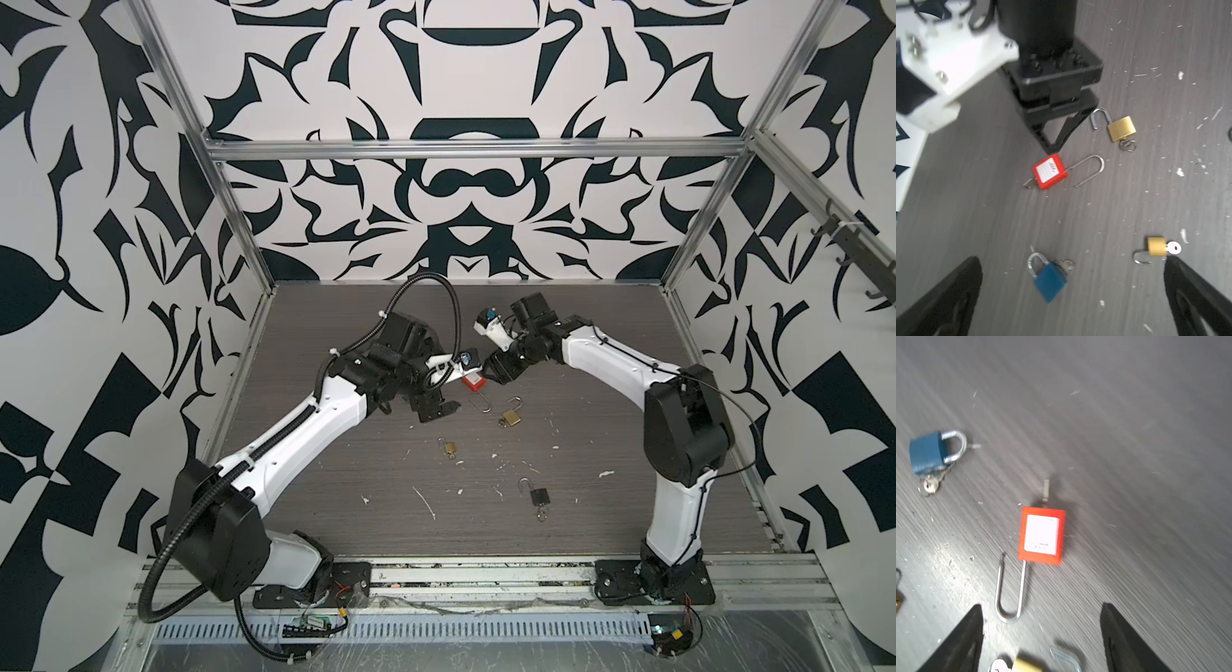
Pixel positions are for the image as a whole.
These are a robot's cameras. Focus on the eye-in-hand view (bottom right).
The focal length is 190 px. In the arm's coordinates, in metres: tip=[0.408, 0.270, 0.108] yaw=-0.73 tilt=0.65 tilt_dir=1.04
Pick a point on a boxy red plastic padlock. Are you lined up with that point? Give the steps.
Boxy red plastic padlock: at (1041, 535)
Going straight down, the gripper lands at: (1055, 577)
Gap right in the image ≈ -0.011 m
Gap up in the image ≈ 0.038 m
Image right, in the arm's axes = (cos(yaw), sin(yaw)) = (cos(-0.73), sin(-0.73)) = (0.745, -0.667)
Image up, in the arm's axes = (-sin(yaw), cos(yaw)) = (0.667, 0.745)
Move = gap right × image right + gap up × image up = -0.011 × (0.745, -0.667) + 0.038 × (0.667, 0.745) = (0.017, 0.036) m
Target = tip + move = (0.408, 0.270) + (0.017, 0.036) = (0.425, 0.306) m
Distance to move = √(0.017² + 0.036²) = 0.040 m
Lined up (within 0.02 m)? 0.040 ≥ 0.02, so no
